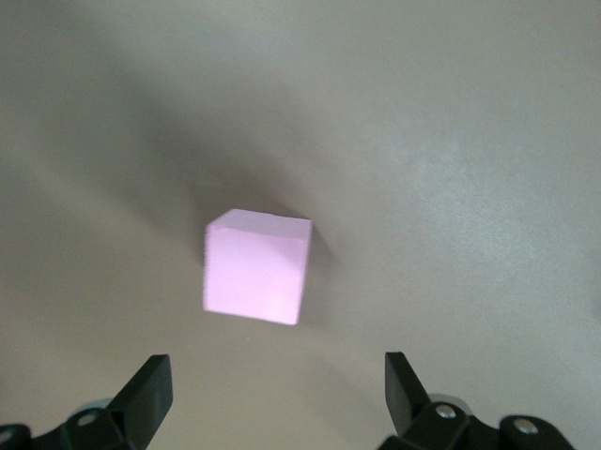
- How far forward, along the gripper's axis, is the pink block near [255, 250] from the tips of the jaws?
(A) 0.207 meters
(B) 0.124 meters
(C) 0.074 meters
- C
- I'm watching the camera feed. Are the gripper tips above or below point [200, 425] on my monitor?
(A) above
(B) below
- A
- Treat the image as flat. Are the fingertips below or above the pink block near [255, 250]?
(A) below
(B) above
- A
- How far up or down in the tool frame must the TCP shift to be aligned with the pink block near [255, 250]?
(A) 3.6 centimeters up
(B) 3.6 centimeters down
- A
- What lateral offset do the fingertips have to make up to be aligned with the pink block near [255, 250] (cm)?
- 1.8 centimeters left
